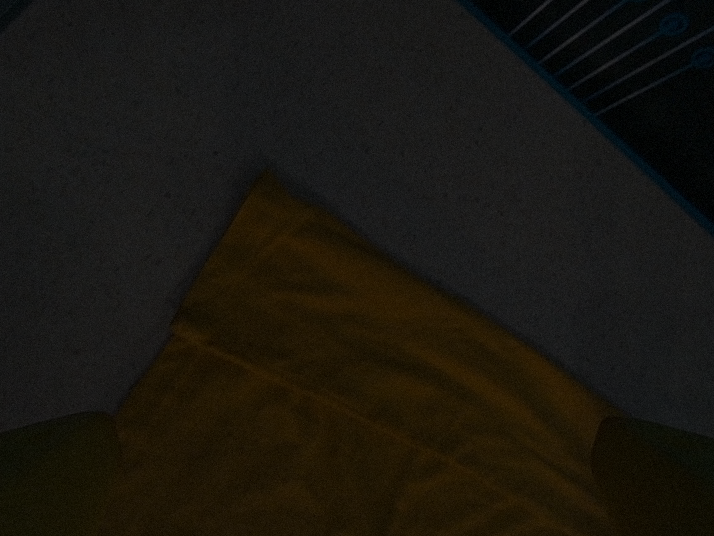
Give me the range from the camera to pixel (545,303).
38.3 centimeters
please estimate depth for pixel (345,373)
30.8 centimeters
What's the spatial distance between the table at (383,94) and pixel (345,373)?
20.0 centimeters
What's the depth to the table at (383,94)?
34.8 centimeters
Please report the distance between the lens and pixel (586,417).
38.0 centimeters
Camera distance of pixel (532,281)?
38.0 centimeters
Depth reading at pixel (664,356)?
42.6 centimeters
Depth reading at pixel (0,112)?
25.7 centimeters
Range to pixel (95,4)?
28.1 centimeters
